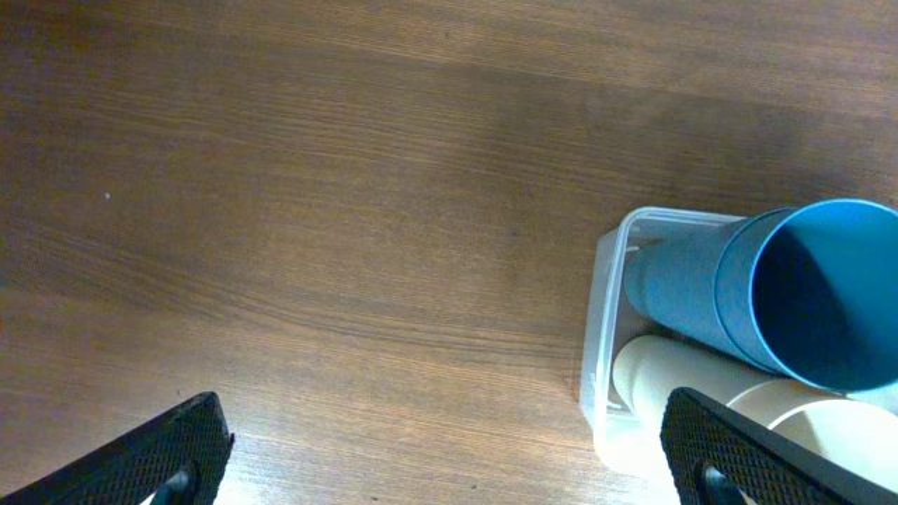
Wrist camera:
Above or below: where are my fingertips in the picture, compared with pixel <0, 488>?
Above
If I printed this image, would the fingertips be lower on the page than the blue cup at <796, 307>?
Yes
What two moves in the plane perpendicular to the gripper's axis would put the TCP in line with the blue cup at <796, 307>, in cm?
20.3 cm to the right and 7.3 cm down
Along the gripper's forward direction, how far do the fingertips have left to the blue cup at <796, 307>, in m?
About 0.153 m
